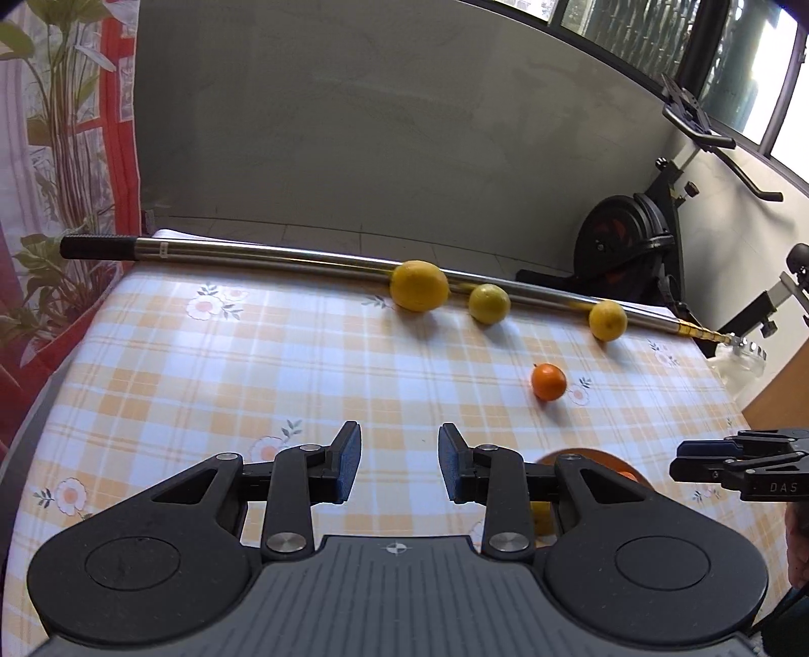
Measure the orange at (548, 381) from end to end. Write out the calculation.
True size ≈ 3.7 cm
Endpoints: (548, 363), (548, 401)
Size in pixels = 401 - 363 = 38 px
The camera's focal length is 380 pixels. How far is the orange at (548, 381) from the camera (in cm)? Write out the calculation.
Distance from the camera = focal length × true size / size in pixels = 380 × 3.7 / 38 = 37.0 cm
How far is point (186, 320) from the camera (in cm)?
33.0
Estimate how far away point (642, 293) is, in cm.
109.3
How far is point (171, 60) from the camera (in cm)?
85.6
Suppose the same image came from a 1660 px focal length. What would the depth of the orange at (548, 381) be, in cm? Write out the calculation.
Distance from the camera = focal length × true size / size in pixels = 1660 × 3.7 / 38 = 161.6 cm
